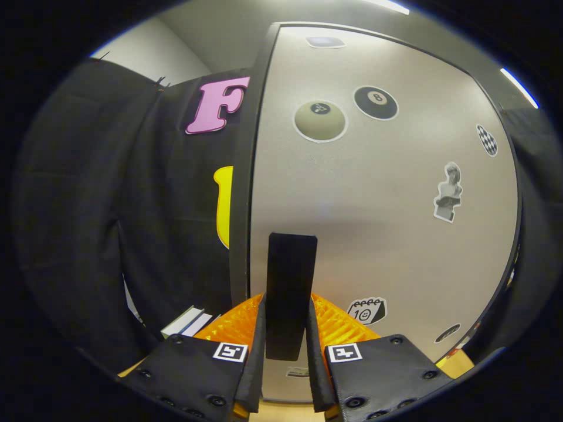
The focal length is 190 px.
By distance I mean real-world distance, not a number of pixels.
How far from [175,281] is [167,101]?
1002 mm

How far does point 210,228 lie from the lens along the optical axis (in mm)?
619

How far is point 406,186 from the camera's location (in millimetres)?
137

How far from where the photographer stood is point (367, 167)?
141 mm

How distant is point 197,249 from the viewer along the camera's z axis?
0.627m

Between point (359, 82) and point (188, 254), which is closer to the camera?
point (359, 82)

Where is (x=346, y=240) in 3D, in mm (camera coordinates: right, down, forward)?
(51, 27, 144)

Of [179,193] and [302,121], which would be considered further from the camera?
[179,193]

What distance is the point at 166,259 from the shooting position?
64.8cm

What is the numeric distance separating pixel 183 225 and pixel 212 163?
0.275 metres

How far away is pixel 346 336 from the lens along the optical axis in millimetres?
74

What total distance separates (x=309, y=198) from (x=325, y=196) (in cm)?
1.2

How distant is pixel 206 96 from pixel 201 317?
3.143 feet

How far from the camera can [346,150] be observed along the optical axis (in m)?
0.143

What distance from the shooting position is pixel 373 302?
5.61 inches

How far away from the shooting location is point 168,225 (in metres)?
0.652

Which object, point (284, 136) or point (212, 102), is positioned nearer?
point (284, 136)

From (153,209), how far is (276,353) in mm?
775

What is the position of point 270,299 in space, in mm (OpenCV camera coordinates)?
(-8, 68, 116)

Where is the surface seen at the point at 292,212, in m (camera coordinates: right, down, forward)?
(0.009, 0.001, 0.148)

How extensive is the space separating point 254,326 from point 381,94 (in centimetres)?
24.2
